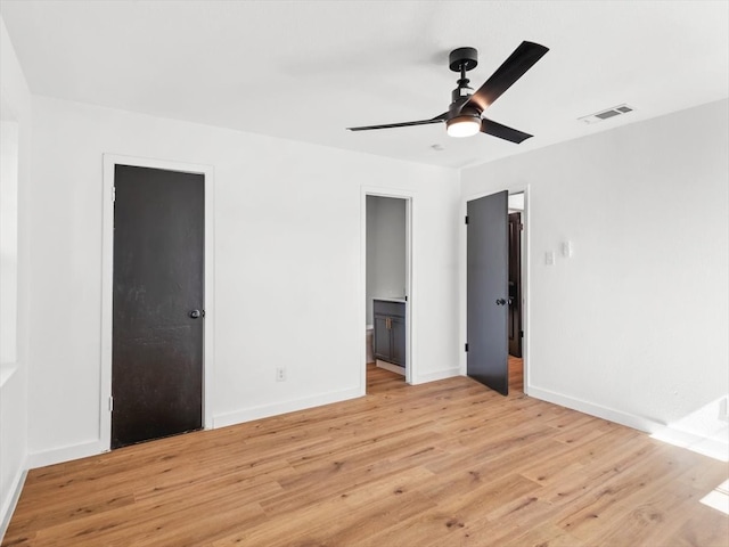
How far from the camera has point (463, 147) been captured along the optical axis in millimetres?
4055

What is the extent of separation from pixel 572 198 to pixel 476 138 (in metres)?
1.02

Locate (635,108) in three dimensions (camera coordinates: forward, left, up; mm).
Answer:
(3045, -1967, 1197)

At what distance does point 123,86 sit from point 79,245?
1.10 m

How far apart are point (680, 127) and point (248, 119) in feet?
10.5

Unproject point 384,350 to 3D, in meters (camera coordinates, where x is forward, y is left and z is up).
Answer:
(5.29, -0.25, -0.97)

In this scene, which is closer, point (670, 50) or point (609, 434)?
point (670, 50)

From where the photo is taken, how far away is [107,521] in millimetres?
2121

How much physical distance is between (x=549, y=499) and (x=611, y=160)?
270 centimetres

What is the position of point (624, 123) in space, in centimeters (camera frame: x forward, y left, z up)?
(335, -208, 120)

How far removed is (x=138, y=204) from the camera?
3080mm

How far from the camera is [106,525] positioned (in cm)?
208

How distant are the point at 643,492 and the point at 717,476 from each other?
1.94 feet

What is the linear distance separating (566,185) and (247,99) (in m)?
2.84

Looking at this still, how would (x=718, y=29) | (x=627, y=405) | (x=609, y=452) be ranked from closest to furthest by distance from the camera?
(x=718, y=29) < (x=609, y=452) < (x=627, y=405)

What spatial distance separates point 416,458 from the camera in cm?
278

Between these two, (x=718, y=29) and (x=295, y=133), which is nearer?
(x=718, y=29)

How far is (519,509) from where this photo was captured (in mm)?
2188

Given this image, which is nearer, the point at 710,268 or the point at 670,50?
the point at 670,50

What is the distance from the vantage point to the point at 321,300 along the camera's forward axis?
392cm

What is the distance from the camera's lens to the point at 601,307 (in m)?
3.57

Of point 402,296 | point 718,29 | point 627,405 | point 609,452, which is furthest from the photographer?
point 402,296

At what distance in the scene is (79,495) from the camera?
2367 mm
